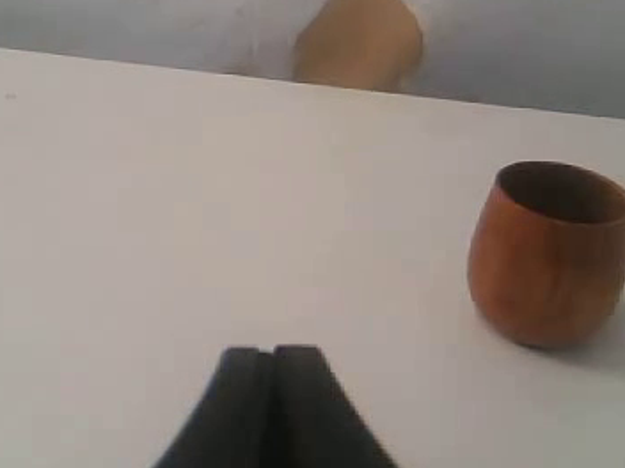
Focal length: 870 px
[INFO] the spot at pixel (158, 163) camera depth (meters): 0.58
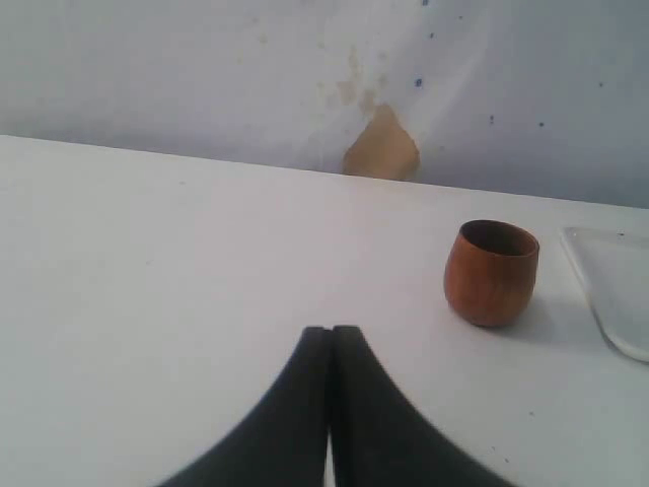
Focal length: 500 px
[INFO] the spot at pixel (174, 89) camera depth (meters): 0.62
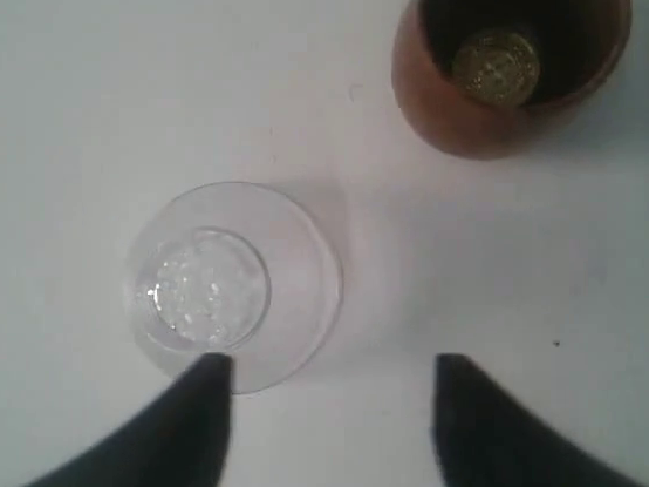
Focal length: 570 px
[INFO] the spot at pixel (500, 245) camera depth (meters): 0.26
